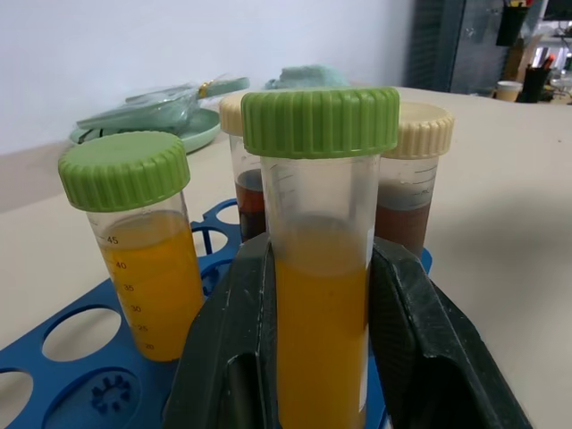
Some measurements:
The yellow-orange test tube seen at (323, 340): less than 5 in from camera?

yep

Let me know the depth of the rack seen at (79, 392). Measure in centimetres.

11.8 cm

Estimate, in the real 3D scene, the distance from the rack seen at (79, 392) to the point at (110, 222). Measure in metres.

0.066 m

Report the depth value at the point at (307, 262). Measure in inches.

3.1 in

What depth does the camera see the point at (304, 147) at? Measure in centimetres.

6.9 cm

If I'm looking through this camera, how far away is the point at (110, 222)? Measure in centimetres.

9.8 cm

